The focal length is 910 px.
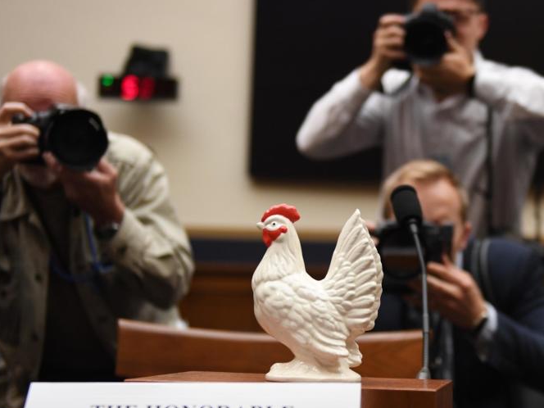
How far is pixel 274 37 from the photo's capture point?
3702mm

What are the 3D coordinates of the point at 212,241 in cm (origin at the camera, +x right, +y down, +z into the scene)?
(-24, 15, 370)

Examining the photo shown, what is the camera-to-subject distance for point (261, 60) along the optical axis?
146 inches

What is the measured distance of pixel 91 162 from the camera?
160 cm

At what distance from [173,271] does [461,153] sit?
2.83 feet

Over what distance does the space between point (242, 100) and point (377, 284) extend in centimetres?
296

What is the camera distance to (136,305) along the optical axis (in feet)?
5.76

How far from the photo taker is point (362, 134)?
2.28 meters

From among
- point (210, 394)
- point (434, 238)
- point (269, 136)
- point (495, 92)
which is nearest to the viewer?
point (210, 394)

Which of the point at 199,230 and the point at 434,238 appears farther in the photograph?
the point at 199,230

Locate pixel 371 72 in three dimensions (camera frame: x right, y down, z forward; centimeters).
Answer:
(23, -30, 209)

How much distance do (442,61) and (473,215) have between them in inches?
15.4

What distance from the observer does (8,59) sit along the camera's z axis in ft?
12.5

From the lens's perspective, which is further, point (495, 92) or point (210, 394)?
point (495, 92)

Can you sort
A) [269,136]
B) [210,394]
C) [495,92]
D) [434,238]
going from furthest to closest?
[269,136], [495,92], [434,238], [210,394]

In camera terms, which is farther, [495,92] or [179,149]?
[179,149]

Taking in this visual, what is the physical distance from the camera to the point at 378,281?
84 centimetres

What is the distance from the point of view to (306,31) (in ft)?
12.1

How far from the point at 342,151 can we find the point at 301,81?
144 centimetres

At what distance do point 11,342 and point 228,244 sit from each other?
79.4 inches

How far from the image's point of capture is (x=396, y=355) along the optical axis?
1187 millimetres

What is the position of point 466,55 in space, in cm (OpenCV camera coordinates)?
(45, -34, 209)

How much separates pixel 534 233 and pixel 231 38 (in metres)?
1.46
